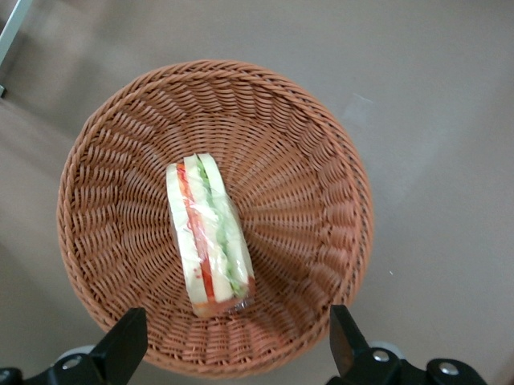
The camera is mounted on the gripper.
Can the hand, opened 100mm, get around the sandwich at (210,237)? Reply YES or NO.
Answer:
YES.
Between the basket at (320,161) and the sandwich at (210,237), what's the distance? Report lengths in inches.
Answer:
5
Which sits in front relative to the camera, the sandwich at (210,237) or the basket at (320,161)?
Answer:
sandwich
